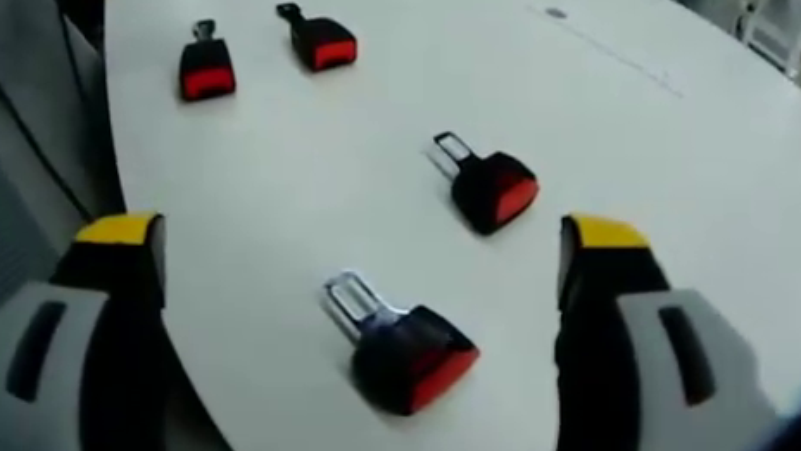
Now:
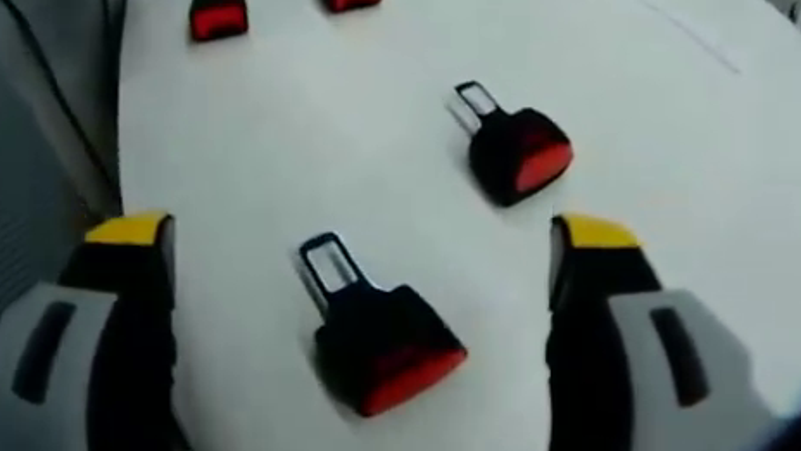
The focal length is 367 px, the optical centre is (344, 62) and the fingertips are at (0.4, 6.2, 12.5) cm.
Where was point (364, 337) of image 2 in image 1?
[394, 349]
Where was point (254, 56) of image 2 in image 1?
[245, 114]
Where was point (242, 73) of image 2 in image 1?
[236, 131]
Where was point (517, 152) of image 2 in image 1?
[493, 190]
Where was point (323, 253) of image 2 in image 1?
[343, 288]
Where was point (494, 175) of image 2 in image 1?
[475, 210]
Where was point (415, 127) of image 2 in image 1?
[400, 174]
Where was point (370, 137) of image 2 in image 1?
[363, 185]
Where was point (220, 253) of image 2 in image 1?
[248, 297]
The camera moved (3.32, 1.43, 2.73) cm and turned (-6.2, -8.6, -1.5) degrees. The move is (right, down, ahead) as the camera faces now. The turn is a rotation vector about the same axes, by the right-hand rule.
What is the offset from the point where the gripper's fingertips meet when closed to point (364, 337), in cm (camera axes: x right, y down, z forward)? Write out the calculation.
In image 1: (394, 349)
Lens distortion: too large to triangulate
Estimated depth ≈ 10.8 cm
Right of the camera ≈ 0.7 cm
Down from the camera ≈ 10.2 cm
From the fingertips = (right, down, depth) - fingertips = (0.7, 10.2, 10.8) - (0.4, 6.2, 12.5) = (0.3, 4.0, -1.7) cm
Would the fingertips close on that exact spot? no
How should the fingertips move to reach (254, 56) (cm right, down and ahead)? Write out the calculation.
In image 1: (245, 114)
Lens distortion: small
Corrected for the turn = (245, 114) rotated by (6.2, 8.6, 1.5) degrees = (302, 71)
Disparity in x = 302 - 254 = 48 px
Pixels from centre = 302 - 344 = -42 px
Depth = (focal length * move right - pixels from centre * move ahead) / disparity = (367 * 3.32 - (-42) * 2.73) / 48 = (1218.44 - (-114.66)) / 48 = 1333.1 / 48 = 27.8 cm
Right of the camera ≈ -7.0 cm
Down from the camera ≈ -0.5 cm
From the fingertips = (right, down, depth) - fingertips = (-7.0, -0.5, 27.8) - (0.4, 6.2, 12.5) = (-7.4, -6.7, 15.3) cm
Would the fingertips close on that exact spot? no
